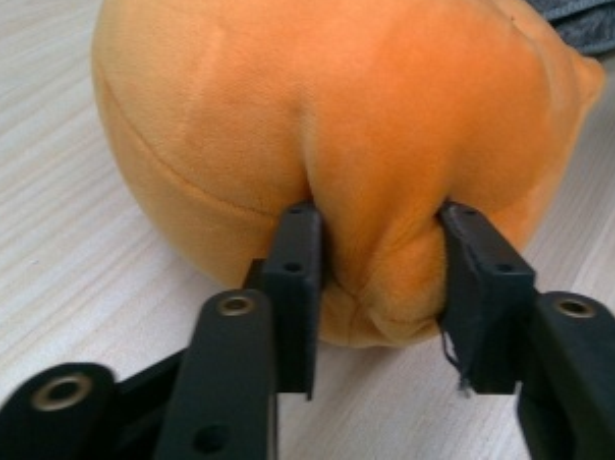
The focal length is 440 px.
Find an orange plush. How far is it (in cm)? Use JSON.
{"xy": [347, 125], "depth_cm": 9.6}
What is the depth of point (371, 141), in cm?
9.1
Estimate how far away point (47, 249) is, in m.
0.154
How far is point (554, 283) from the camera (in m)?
0.165
